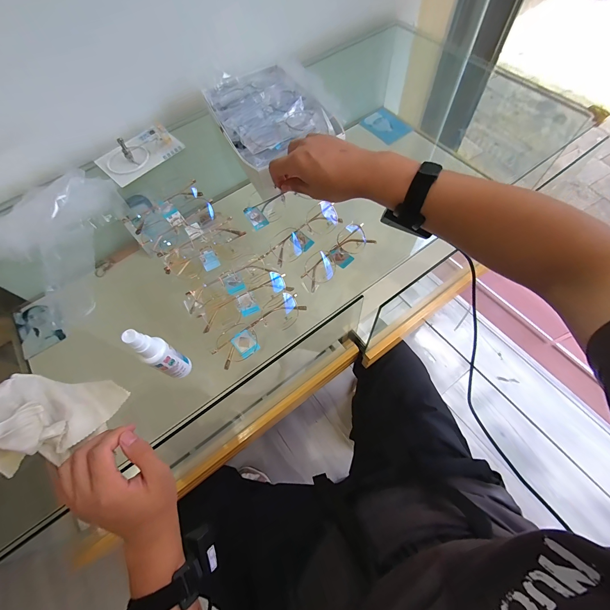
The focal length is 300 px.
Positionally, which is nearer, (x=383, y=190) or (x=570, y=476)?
(x=383, y=190)

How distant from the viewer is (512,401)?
116.0 cm

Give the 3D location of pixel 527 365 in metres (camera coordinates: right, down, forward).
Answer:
(0.900, 0.246, 1.201)

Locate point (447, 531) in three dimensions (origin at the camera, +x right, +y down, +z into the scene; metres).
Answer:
(0.171, 0.273, 0.357)

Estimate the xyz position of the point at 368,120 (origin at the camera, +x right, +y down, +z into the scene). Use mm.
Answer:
(196, -569, 914)

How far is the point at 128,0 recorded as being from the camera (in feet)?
2.103

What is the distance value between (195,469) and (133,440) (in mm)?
258

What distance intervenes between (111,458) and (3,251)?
0.411m

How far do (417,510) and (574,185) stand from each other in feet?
7.835

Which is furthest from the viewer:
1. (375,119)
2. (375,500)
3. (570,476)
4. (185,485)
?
(570,476)

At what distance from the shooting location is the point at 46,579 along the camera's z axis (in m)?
0.998

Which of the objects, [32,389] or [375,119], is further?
[375,119]

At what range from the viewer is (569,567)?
7.97 inches

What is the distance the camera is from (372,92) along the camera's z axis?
0.868 m

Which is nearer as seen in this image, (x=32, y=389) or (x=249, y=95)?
(x=32, y=389)

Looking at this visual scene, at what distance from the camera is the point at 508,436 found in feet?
3.610

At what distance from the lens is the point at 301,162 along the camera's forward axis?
36.9 cm

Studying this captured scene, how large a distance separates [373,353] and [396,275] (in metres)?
0.185

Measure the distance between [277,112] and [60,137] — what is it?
0.530 m

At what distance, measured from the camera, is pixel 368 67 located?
0.819 m

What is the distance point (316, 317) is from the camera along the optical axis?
64.7 centimetres

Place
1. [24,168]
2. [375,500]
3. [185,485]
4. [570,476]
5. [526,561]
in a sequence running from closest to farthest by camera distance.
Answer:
[526,561] < [375,500] < [185,485] < [24,168] < [570,476]

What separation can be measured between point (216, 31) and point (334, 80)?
0.319 meters
